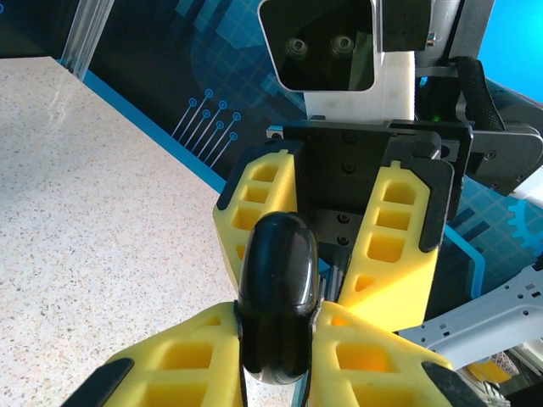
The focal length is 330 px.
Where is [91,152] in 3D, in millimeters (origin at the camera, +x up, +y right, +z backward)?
(85, -300, -546)

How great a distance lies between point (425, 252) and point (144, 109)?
2.446 feet

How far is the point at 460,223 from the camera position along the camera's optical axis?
26.33 inches

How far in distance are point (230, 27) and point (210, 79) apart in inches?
4.12

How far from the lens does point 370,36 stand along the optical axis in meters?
0.119

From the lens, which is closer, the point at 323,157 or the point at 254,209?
the point at 254,209

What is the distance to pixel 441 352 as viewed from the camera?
40.9 cm

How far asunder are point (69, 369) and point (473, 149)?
402 millimetres

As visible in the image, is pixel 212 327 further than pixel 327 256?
No

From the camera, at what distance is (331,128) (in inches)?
5.98

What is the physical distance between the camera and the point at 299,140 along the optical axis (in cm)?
15.6

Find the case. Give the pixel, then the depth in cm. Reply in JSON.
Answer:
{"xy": [279, 289], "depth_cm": 7.8}

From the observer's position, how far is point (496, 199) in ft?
2.074

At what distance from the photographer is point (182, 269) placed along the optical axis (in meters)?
0.500

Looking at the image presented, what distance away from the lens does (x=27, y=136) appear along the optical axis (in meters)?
0.487

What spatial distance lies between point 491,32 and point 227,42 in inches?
17.00

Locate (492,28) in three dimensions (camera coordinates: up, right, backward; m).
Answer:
(0.236, 0.299, -0.441)

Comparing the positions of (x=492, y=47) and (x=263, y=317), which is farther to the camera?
(x=492, y=47)
